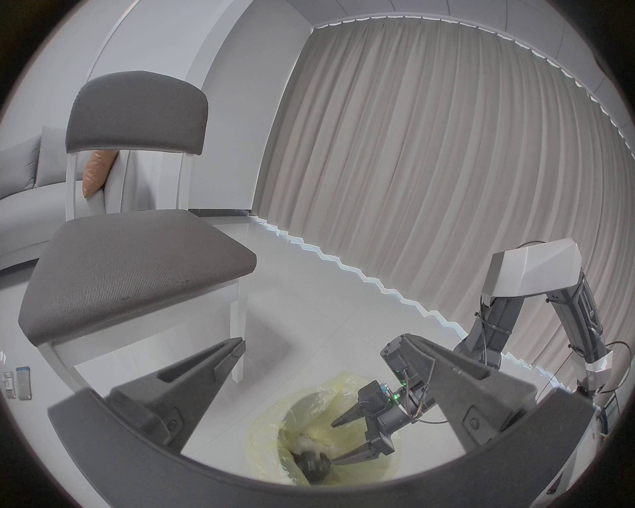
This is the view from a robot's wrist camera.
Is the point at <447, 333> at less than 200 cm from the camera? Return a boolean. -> true
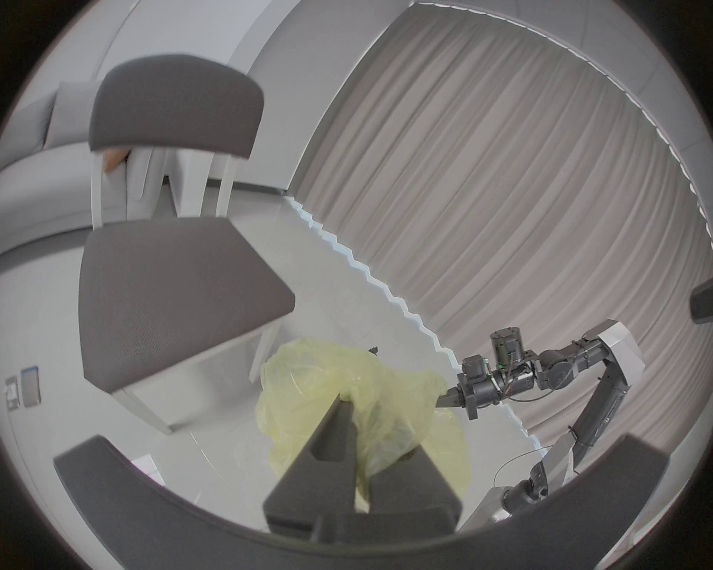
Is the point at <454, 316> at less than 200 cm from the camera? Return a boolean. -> true
